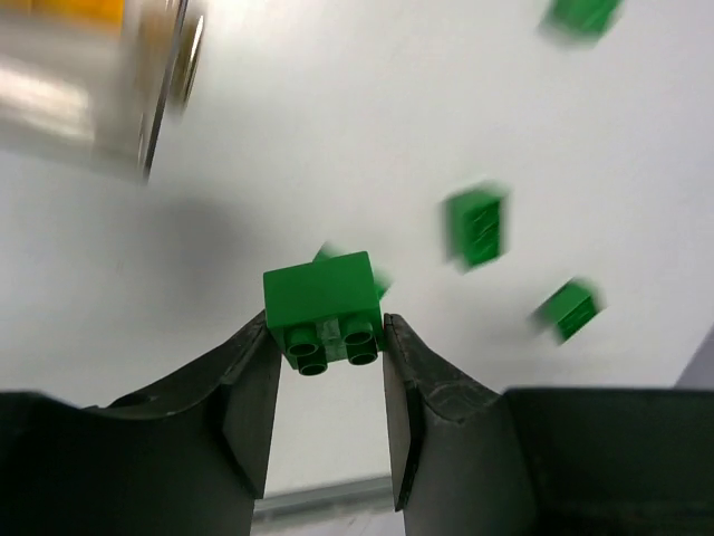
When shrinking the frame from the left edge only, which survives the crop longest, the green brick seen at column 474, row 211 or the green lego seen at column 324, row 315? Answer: the green brick
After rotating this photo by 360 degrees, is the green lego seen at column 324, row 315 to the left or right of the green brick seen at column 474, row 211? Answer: left
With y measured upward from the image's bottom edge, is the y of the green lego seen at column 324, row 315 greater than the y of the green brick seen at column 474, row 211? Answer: no
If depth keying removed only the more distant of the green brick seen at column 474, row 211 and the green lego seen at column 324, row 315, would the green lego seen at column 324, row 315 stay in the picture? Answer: yes
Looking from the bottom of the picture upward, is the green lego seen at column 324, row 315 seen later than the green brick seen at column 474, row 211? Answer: no
